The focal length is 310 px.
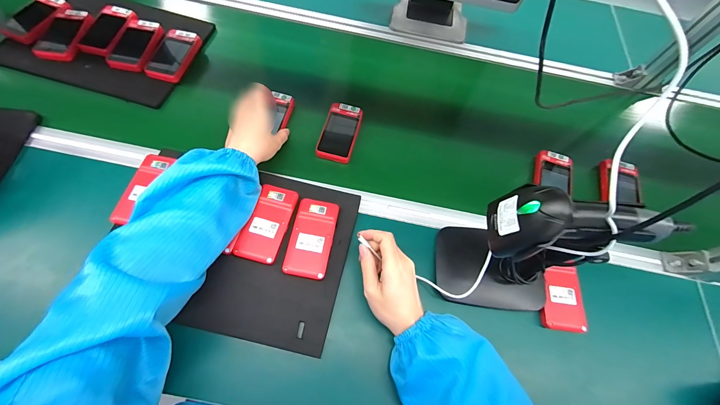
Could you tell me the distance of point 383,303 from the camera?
40.1 centimetres

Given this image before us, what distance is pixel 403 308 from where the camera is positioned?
15.58 inches

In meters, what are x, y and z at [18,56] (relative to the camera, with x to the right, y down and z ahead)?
(-0.665, -0.285, 0.597)

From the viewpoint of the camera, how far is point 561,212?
10.90 inches

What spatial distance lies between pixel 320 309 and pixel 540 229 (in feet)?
0.986

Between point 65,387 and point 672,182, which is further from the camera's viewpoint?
point 672,182

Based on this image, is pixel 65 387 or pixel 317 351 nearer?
pixel 65 387

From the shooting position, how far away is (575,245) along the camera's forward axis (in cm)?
35.1

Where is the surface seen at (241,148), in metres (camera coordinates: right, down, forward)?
(-0.173, -0.078, 0.449)

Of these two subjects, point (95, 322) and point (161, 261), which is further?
point (161, 261)

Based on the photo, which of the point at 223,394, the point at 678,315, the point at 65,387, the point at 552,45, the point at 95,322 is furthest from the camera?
the point at 552,45

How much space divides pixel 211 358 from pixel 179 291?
0.116 metres

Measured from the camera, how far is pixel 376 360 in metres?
0.430

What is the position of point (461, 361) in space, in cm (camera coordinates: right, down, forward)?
(12.0, 18.9, 36.4)

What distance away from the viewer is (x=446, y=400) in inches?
14.03

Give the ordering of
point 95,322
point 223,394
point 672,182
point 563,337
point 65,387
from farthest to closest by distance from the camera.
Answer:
point 672,182 > point 563,337 > point 223,394 > point 95,322 > point 65,387

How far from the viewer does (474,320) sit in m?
0.509

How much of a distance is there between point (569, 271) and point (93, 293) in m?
0.623

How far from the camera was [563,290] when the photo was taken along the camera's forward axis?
18.90 inches

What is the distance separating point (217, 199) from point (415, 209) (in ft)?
1.025

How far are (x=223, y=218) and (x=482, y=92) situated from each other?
2.859ft

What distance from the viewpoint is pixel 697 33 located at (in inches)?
24.06

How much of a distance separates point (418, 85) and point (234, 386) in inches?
36.93
